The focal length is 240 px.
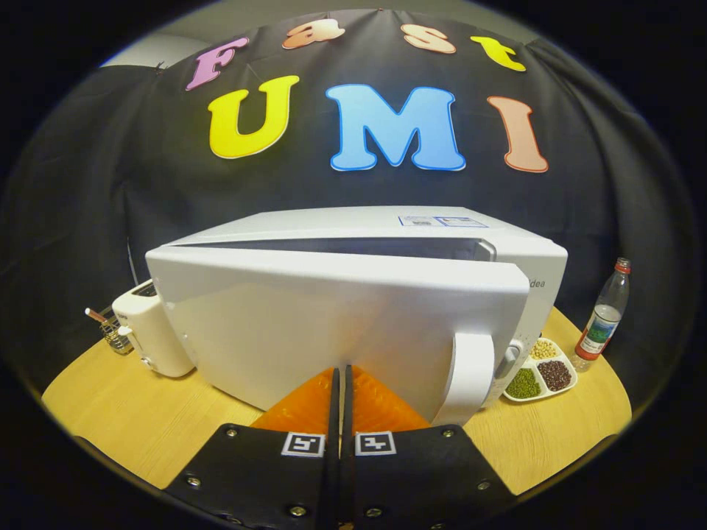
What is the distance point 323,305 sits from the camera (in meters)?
0.124

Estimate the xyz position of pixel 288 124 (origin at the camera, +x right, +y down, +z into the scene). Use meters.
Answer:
(-0.173, -0.444, 0.538)

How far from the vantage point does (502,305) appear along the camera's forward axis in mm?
97

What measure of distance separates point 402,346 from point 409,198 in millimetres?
524

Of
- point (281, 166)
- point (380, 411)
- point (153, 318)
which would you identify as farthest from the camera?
point (281, 166)

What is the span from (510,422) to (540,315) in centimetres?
17.2

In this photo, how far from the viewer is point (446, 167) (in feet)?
1.731

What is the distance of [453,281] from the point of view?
10.1cm

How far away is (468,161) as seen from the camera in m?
0.509

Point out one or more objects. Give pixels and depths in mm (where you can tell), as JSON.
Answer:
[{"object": "white vertical handle", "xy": [472, 375], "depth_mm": 92}, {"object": "knob", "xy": [510, 358], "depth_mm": 149}, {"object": "small wire basket", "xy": [111, 331]}, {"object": "microwave door", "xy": [310, 331], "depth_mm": 134}, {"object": "white toaster", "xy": [148, 331], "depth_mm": 249}, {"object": "light wooden table", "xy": [126, 419]}]

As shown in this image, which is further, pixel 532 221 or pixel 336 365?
pixel 532 221

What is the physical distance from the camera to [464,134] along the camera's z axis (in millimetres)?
485

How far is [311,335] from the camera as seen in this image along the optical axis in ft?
0.445

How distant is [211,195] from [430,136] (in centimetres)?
64.3

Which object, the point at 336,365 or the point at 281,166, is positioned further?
the point at 281,166

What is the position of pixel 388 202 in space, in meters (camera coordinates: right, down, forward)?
(0.088, -0.181, 0.582)

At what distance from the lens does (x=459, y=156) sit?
511 mm

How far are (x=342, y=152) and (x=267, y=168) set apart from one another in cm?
21.1
